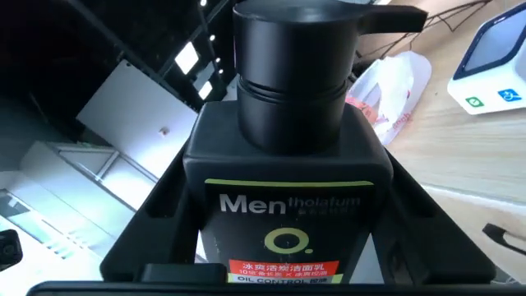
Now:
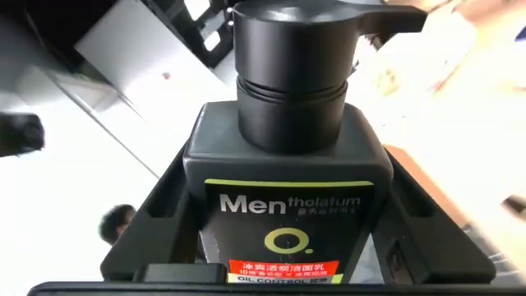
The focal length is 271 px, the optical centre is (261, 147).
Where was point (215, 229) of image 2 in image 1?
on the gripper
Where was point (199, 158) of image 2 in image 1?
on the gripper
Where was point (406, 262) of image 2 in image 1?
on the gripper
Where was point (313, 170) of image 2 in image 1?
moved
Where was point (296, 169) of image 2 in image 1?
moved
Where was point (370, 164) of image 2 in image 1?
on the gripper
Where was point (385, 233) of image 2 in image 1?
on the gripper
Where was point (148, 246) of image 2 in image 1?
on the gripper
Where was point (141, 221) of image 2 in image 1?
on the gripper
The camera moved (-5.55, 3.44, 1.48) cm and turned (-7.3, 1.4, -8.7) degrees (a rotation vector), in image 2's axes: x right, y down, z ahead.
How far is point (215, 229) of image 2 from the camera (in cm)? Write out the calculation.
Match in image 1: it moves with the camera, so can't triangulate
Estimated depth: about 9.7 cm
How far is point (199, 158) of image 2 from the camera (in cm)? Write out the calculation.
Match in image 1: it moves with the camera, so can't triangulate
Estimated depth: about 8.2 cm
